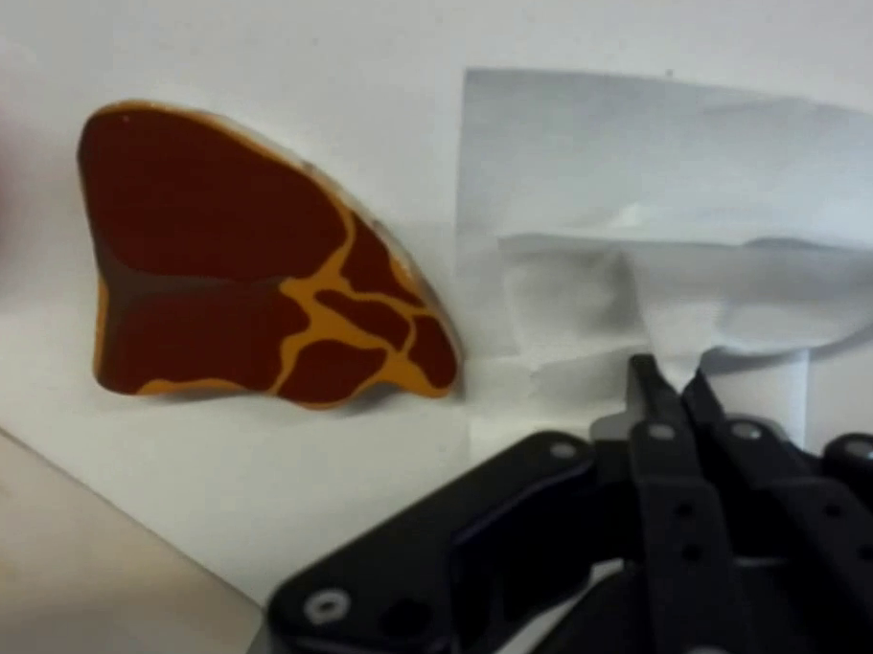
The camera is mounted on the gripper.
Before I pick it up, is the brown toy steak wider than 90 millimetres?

no

